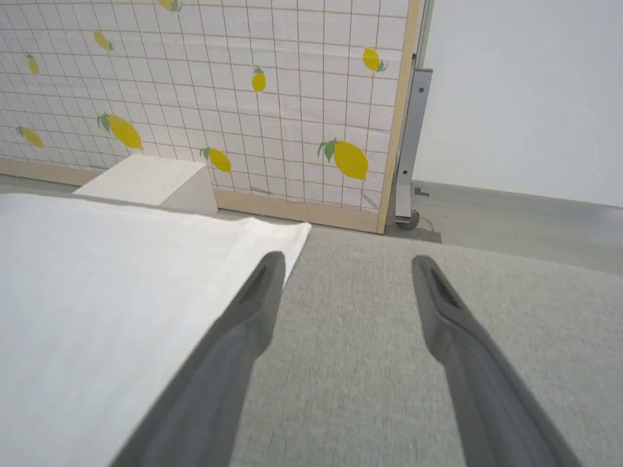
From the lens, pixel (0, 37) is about 71.6 cm away.
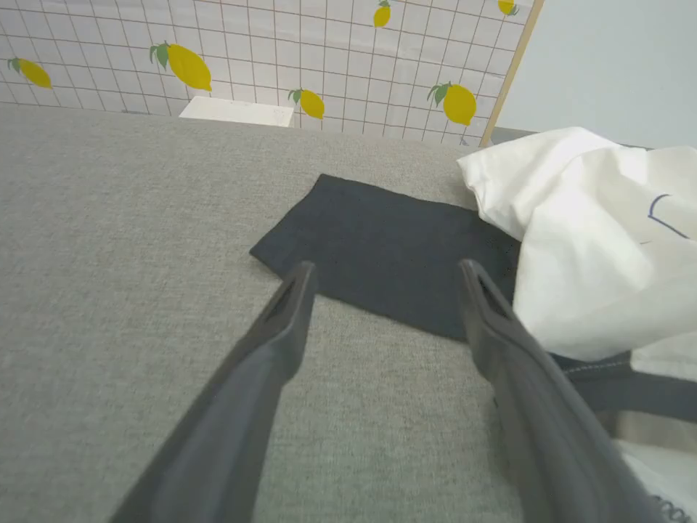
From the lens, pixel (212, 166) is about 26.7 cm away.
